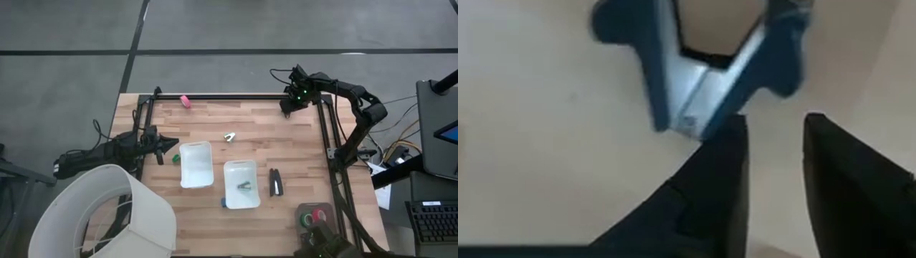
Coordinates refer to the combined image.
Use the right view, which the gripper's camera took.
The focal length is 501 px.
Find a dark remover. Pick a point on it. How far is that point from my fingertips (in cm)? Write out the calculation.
Where the fingertips would meet: at (787, 141), depth ≈ 10.9 cm
Dark remover: at (702, 60), depth ≈ 13.6 cm
Ahead = object depth - fingertip depth = 13.6 - 10.9 = 2.7 cm
Right of the fingertips ≈ -2.0 cm
Down from the fingertips ≈ -1.7 cm
Straight-line distance = √(ahead² + right² + down²) = √(2.7² + (-2.0)² + (-1.7)²) = 3.8 cm
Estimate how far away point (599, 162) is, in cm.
16.2
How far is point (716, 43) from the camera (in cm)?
14.7
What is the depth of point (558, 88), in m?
0.157
